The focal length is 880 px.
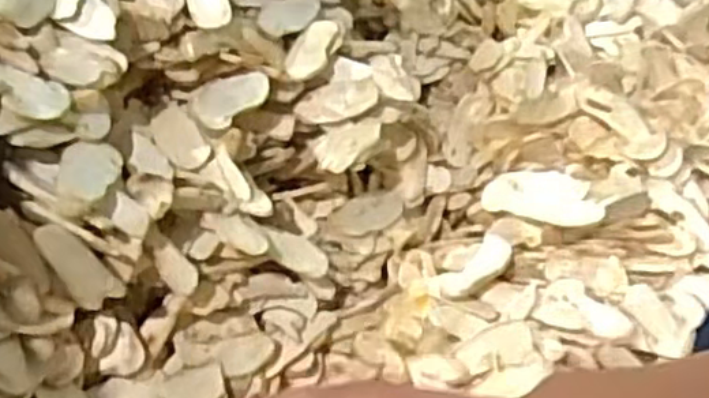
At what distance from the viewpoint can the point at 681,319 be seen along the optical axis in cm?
45.6

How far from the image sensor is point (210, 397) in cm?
39.8

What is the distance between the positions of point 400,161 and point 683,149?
6.55 inches

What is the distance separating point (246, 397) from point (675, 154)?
28.3 cm

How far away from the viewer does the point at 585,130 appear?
1.719ft

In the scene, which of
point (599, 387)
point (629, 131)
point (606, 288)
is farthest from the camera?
point (629, 131)

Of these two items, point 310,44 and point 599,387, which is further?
point 310,44

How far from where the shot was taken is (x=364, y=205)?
1.579 ft

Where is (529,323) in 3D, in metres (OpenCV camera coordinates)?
(0.089, 0.063, 0.458)

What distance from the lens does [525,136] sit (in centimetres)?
52.2

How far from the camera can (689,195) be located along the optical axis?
1.700ft

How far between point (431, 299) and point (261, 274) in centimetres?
9.0

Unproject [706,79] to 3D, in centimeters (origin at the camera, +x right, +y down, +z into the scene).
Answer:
(21.5, -7.4, 55.5)

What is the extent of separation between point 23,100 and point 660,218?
0.34 meters

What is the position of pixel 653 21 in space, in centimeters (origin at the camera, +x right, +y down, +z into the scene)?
(19.4, -11.6, 58.6)

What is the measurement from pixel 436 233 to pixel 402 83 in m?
0.09

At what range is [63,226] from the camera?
0.34 metres

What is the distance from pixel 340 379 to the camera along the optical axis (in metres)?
0.44

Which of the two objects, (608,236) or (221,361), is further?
(608,236)

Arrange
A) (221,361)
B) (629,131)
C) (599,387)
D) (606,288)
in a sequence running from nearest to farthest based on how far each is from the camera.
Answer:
(599,387) < (221,361) < (606,288) < (629,131)

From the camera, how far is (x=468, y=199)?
51.3 cm

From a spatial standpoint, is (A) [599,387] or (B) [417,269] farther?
(B) [417,269]

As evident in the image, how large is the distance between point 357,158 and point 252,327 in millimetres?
100
